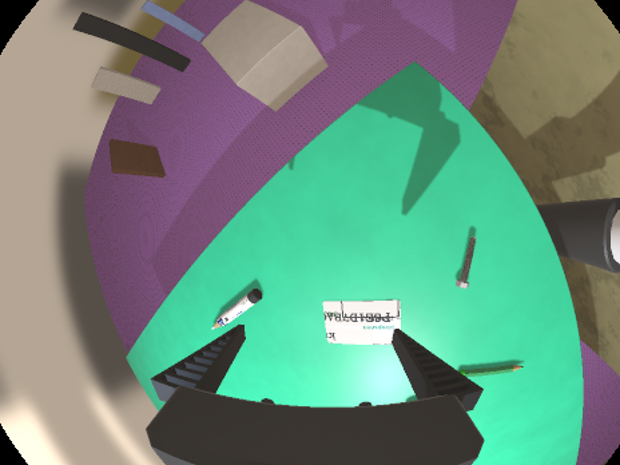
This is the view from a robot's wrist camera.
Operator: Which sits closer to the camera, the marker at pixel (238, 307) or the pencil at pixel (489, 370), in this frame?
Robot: It looks like the pencil is nearer.
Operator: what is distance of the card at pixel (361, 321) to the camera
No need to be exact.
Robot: About 23 centimetres.
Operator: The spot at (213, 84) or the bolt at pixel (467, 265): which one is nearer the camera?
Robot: It's the bolt at pixel (467, 265).
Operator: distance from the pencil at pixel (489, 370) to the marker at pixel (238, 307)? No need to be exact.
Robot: It's about 32 centimetres.
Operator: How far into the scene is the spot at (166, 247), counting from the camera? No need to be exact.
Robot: I'd say 173 centimetres.
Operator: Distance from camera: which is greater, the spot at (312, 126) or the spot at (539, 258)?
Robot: The more distant is the spot at (312, 126).
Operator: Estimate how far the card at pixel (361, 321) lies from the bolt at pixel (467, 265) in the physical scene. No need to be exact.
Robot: Around 13 centimetres, point to point.
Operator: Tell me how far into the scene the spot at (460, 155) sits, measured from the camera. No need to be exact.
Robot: Its depth is about 18 centimetres.
